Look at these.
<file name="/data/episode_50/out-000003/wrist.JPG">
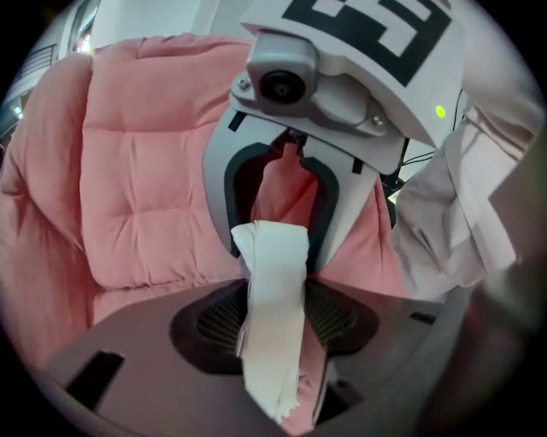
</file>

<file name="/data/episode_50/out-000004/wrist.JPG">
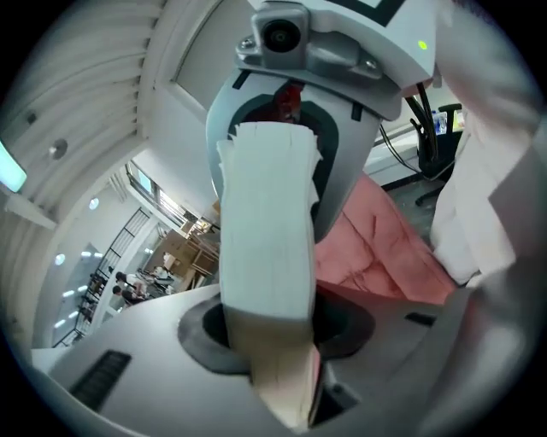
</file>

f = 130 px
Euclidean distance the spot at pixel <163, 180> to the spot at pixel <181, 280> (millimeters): 2165
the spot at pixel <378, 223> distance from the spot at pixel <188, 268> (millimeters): 2981
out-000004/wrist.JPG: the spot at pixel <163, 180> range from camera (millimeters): 2133
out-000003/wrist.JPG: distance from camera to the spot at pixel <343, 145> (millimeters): 73
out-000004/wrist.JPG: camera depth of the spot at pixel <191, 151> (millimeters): 1415
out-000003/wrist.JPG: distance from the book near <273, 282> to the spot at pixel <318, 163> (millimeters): 81
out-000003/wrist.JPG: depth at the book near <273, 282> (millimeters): 63
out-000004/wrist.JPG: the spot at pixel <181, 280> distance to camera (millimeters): 2258
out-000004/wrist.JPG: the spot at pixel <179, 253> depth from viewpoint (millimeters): 1952
